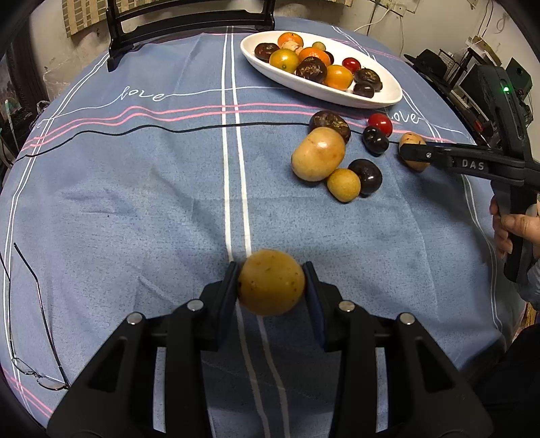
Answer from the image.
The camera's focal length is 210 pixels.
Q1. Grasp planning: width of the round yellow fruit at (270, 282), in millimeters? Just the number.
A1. 34

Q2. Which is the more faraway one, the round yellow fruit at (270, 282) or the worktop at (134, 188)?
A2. worktop

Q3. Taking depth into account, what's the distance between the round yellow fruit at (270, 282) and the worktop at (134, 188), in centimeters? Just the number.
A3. 12.5

